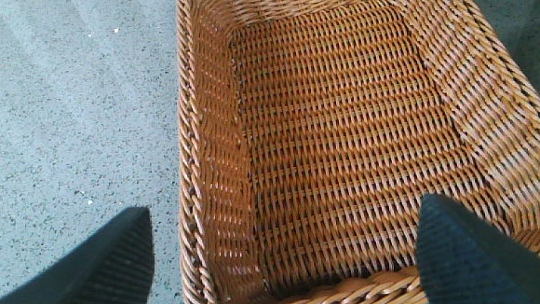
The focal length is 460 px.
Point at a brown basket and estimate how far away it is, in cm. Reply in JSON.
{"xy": [350, 89], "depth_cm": 39.1}
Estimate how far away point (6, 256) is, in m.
0.343
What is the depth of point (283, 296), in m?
0.288
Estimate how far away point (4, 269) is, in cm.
33.7
